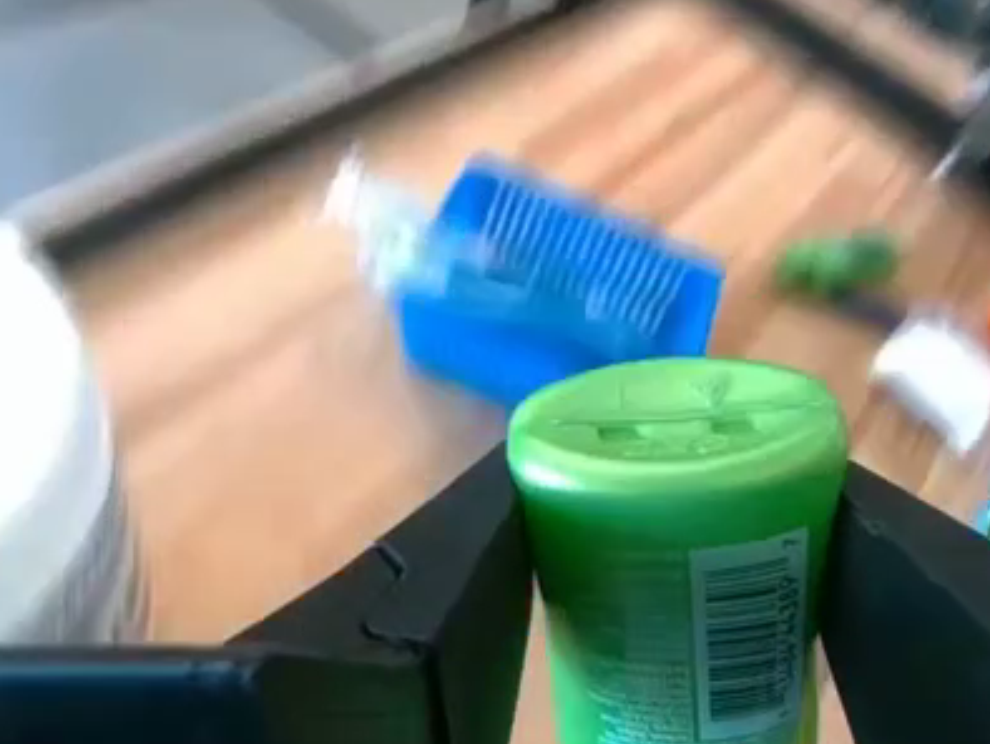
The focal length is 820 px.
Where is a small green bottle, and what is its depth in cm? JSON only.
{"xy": [677, 564], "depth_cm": 8.3}
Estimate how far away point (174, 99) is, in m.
1.653
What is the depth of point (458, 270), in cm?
39.4
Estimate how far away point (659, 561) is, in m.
0.083
